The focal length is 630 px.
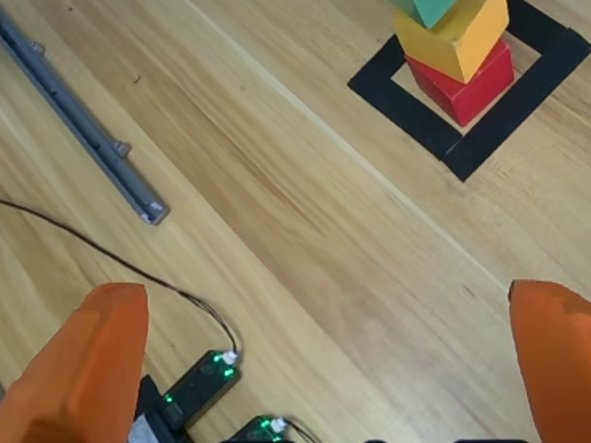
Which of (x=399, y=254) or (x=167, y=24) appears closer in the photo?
(x=399, y=254)

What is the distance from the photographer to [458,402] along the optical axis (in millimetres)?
335

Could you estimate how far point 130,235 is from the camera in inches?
17.64

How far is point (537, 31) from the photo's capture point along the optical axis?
1.206 feet

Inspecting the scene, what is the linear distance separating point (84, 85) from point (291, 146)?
7.54 inches

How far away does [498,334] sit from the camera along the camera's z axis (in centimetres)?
33.6

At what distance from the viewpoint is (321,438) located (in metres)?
0.360

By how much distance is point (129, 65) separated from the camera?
1.595 feet

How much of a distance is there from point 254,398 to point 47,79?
0.298m

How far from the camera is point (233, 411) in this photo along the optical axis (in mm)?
385

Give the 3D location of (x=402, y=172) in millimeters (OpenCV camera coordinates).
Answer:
(64, -29, 380)

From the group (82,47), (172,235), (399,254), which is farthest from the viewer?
(82,47)

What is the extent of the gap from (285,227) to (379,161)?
72 millimetres

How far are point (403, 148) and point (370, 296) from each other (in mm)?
91

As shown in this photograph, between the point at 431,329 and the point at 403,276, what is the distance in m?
0.035

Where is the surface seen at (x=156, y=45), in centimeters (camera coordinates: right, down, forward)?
(-10.3, -13.0, 48.0)

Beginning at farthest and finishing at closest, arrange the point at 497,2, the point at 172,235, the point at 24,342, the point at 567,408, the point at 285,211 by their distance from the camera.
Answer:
the point at 24,342, the point at 172,235, the point at 285,211, the point at 497,2, the point at 567,408

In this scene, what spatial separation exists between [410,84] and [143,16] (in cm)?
22.3

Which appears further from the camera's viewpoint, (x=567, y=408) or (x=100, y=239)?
(x=100, y=239)

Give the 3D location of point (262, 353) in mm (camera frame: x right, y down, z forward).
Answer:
(-20, 83, 387)

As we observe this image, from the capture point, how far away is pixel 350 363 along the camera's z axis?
36.4 centimetres

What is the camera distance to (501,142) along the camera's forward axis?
36.1 cm

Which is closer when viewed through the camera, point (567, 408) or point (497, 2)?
point (567, 408)
